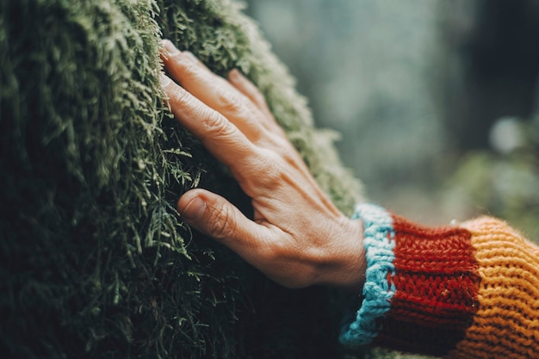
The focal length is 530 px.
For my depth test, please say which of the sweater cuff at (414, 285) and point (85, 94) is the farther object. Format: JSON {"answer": "sweater cuff at (414, 285)"}
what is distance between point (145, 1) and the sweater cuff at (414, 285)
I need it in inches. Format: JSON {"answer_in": 9.9}
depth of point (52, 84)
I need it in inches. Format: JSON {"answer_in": 10.0}
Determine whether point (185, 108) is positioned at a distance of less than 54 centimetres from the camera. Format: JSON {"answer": true}
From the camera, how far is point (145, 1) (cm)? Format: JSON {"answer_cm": 31.8}
